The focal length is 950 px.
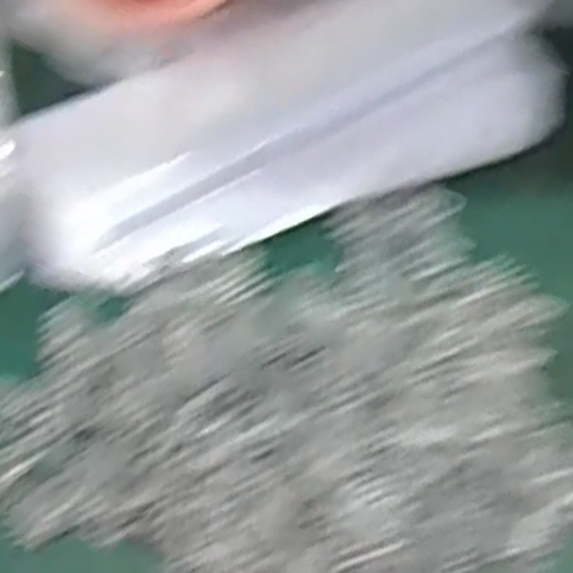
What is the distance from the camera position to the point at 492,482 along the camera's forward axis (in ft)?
1.833

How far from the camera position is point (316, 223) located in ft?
2.058

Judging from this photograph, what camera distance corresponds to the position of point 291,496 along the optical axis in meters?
0.518

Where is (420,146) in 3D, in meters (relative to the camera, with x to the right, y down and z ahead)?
(0.087, -0.093, 0.650)

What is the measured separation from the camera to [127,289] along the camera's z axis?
0.582m

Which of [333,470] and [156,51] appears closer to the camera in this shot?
[333,470]

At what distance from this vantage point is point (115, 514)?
0.529 m

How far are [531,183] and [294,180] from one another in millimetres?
166

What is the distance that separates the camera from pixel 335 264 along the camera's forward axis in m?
0.617

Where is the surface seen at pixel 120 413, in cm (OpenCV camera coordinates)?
(-9.6, 7.4, 54.3)

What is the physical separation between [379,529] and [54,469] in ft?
0.613

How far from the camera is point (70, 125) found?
579 mm

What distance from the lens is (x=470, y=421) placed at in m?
0.552

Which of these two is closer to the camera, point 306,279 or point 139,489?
point 139,489

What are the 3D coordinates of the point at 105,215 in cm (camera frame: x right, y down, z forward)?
(-11.0, -4.3, 57.3)

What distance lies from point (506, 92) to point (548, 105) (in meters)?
0.033

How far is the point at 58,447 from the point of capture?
0.545m

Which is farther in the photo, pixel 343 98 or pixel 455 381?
pixel 343 98

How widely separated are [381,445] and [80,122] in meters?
0.264

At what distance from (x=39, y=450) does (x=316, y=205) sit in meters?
0.237

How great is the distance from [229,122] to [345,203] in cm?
9.5
